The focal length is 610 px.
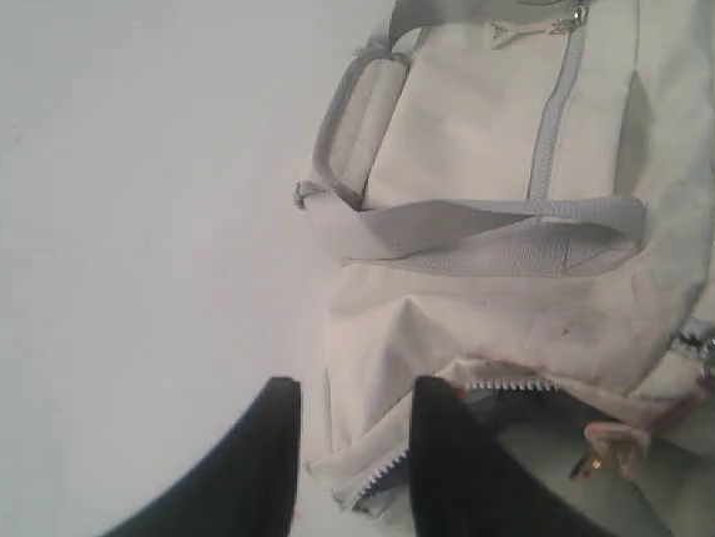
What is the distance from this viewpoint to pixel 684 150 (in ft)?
0.99

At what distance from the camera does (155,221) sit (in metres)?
0.40

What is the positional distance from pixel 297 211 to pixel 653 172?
0.682 ft

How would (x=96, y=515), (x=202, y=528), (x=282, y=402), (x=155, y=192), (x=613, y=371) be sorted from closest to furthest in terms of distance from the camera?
1. (x=202, y=528)
2. (x=282, y=402)
3. (x=613, y=371)
4. (x=96, y=515)
5. (x=155, y=192)

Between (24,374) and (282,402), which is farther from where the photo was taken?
(24,374)

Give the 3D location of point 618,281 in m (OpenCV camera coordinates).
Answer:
(0.113, 0.006, 0.269)

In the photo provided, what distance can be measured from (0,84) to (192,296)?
0.24 metres

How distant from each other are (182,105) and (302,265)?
167 mm

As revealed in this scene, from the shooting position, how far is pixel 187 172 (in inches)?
16.59

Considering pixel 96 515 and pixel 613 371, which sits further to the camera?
pixel 96 515

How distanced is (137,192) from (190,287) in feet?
0.28

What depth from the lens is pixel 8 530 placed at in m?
0.32

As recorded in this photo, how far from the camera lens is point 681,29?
1.189ft

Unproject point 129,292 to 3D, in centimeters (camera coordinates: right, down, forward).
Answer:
(-14.0, 1.5, 37.7)

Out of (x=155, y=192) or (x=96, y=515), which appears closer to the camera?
(x=96, y=515)

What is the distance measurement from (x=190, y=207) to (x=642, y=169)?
27.2cm

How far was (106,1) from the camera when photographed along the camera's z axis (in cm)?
50.2

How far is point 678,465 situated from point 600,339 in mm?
73

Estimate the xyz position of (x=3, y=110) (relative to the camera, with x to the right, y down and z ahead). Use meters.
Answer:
(-0.258, -0.115, 0.446)

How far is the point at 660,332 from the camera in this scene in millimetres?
237

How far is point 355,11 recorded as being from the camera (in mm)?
497

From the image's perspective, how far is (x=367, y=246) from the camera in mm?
373

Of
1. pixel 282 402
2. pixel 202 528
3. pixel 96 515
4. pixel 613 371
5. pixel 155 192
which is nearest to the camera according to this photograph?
pixel 202 528
